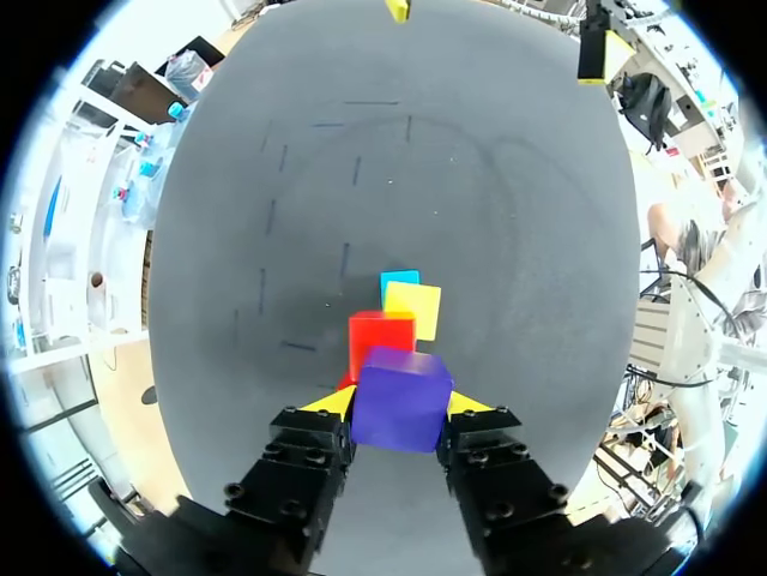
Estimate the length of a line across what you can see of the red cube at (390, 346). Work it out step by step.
Real size ≈ 2.8 cm
Edges: (350, 346), (414, 346)
Apparent size = 414 - 350 = 64 px
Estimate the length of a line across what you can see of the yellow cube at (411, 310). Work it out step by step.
Real size ≈ 3.1 cm
Edges: (383, 307), (438, 314)
Apparent size = √((438 - 383)² + (314 - 307)²) = 55 px
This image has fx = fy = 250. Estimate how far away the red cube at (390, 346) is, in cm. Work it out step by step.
Depth = focal length × real size / apparent size = 250 × 2.8 / 64 = 10.9 cm
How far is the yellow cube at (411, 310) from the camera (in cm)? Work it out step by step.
Depth = focal length × real size / apparent size = 250 × 3.1 / 55 = 14.1 cm
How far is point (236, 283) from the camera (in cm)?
22.9
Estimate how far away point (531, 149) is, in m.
0.222
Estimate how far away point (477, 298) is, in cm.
22.8
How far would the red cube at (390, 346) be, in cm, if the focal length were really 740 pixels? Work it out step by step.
Depth = focal length × real size / apparent size = 740 × 2.8 / 64 = 32.4 cm
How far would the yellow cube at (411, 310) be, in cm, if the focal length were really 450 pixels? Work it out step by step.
Depth = focal length × real size / apparent size = 450 × 3.1 / 55 = 25.4 cm
